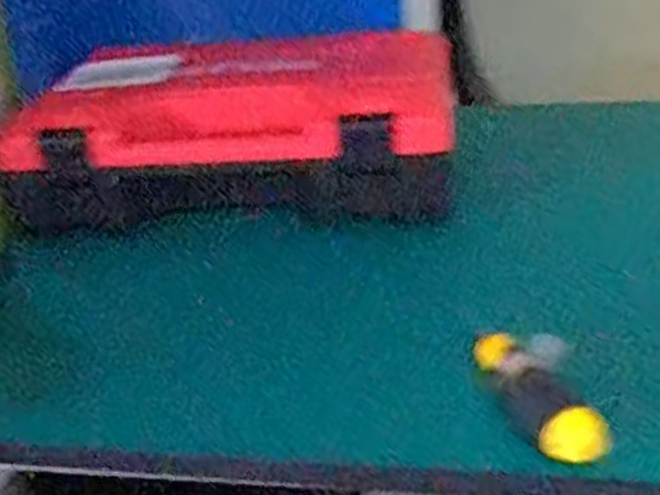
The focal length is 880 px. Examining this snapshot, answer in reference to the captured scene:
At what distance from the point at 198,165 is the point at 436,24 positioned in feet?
1.635

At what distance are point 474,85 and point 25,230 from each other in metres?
0.720

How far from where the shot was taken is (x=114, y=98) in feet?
2.260

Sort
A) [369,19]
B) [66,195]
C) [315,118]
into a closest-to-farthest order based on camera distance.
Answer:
[66,195], [315,118], [369,19]

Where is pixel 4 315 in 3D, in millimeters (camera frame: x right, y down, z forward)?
(-241, 50, 649)

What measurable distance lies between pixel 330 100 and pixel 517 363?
0.314 metres

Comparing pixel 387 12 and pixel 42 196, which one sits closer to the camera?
pixel 42 196

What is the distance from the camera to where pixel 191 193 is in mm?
680

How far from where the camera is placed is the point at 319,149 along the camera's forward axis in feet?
2.361

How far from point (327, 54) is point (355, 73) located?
0.033m

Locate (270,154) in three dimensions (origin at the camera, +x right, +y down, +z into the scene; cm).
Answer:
(-4.9, -7.5, 71.6)

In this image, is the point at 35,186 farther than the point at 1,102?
No

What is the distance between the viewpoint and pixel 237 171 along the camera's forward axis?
688 mm

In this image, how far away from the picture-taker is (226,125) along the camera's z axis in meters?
0.704

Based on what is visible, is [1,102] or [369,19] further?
[369,19]

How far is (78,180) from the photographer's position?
0.658m

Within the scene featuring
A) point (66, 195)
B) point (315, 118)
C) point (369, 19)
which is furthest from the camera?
point (369, 19)

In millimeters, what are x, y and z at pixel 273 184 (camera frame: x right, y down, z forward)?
(-44, -49, 684)

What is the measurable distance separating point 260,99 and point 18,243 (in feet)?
0.723

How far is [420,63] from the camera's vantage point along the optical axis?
693 millimetres

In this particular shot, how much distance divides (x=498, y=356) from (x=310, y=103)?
30.6cm

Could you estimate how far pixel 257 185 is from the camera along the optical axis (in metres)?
0.684

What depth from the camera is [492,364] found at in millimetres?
494
